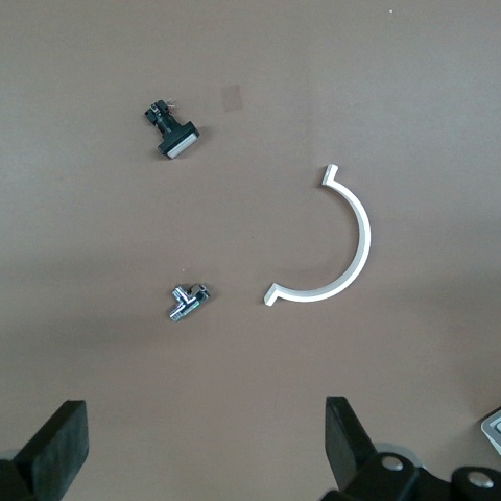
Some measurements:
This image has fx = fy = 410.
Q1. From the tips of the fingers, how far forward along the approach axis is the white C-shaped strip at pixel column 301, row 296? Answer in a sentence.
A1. The remaining forward travel before the fingers are even with the white C-shaped strip at pixel column 301, row 296 is 36.0 centimeters.

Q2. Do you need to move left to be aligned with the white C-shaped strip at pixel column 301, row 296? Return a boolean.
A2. False

